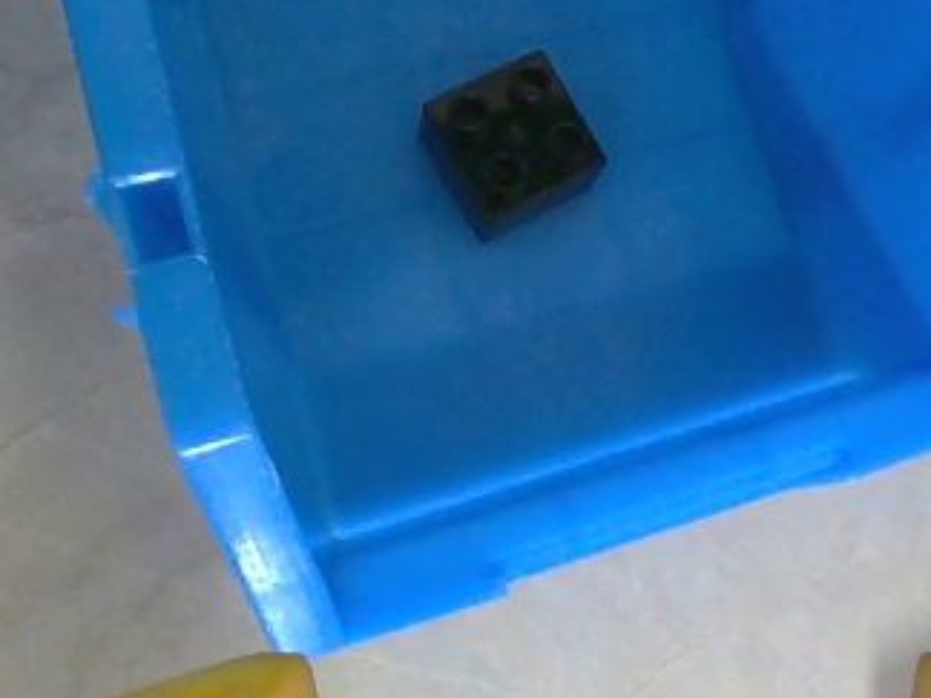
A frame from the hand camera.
Question: How wide must the gripper open to fit around the black lego at pixel (515, 145) (millimeters)? Just the number.
Answer: 35

